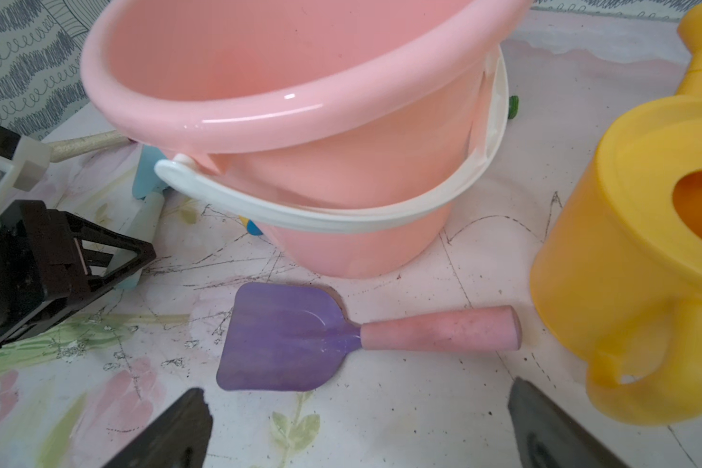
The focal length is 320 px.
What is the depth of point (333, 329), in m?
0.241
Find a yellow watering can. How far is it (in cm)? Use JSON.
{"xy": [675, 266], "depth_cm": 11.6}
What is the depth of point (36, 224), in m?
0.203
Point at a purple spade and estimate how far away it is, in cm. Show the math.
Pixel: (291, 337)
Endpoints: (226, 336), (519, 339)
Apparent size = sqrt((519 - 226)^2 + (339 - 336)^2) = 293 px
Real size ≈ 20.0 cm
Depth = focal length * real size / apparent size = 320 * 20.0 / 293 = 21.8 cm
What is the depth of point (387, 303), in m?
0.249
